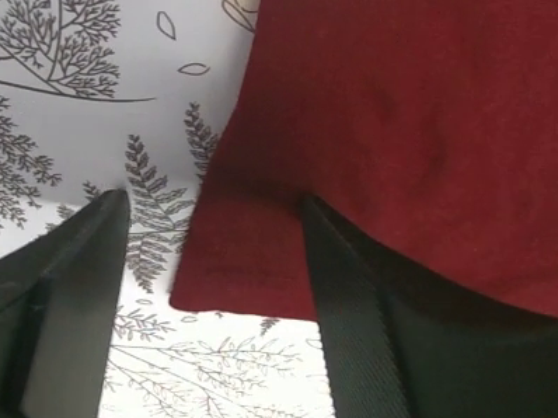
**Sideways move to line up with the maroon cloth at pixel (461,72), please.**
The lateral move that lines the hand up with the maroon cloth is 5.7 cm right.

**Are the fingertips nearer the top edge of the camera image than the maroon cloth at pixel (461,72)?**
No.

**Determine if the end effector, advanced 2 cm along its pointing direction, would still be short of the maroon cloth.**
no

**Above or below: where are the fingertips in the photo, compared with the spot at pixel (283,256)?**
The fingertips appear above the spot at pixel (283,256) in the photo.

